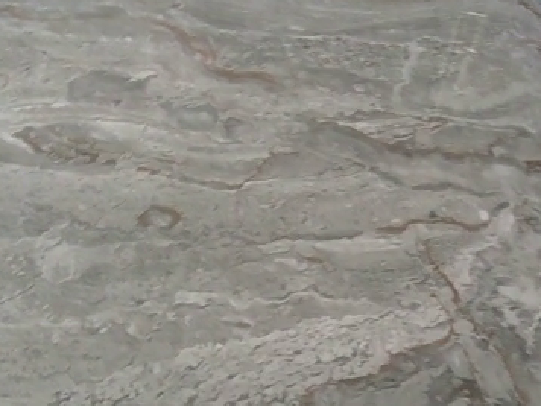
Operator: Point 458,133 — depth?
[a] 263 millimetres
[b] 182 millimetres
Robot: [a]
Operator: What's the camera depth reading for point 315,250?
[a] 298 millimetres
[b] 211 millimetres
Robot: [b]
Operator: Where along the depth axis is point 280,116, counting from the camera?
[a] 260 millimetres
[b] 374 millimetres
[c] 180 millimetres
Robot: [a]
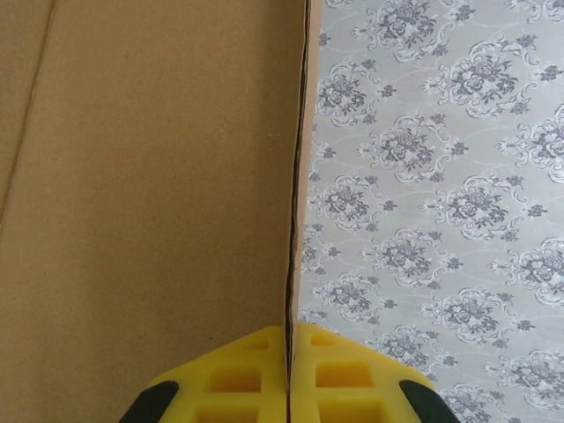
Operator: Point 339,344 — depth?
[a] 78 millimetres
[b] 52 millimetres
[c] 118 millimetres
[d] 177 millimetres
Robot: [a]
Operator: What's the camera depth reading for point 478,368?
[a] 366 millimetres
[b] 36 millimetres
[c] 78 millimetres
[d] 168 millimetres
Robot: [a]
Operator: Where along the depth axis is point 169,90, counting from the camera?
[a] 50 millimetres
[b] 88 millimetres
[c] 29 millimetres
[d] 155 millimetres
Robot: [d]
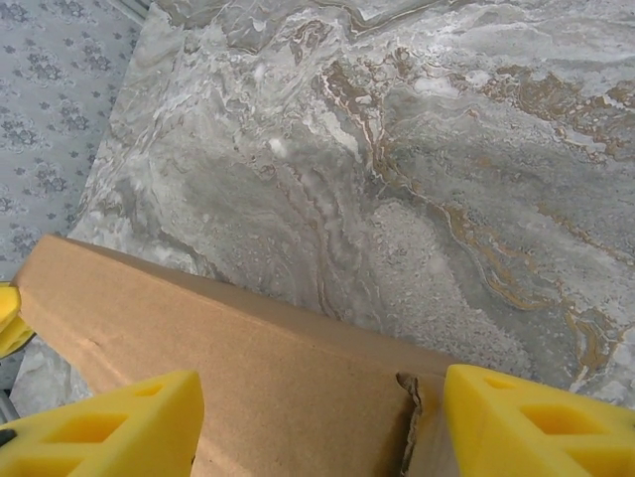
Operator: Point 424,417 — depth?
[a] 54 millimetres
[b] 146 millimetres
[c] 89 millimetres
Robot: [c]
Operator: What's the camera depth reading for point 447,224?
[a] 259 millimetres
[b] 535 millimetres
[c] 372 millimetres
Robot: [a]
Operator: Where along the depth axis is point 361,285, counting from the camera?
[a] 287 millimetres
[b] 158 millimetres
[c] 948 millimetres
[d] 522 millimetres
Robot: [a]
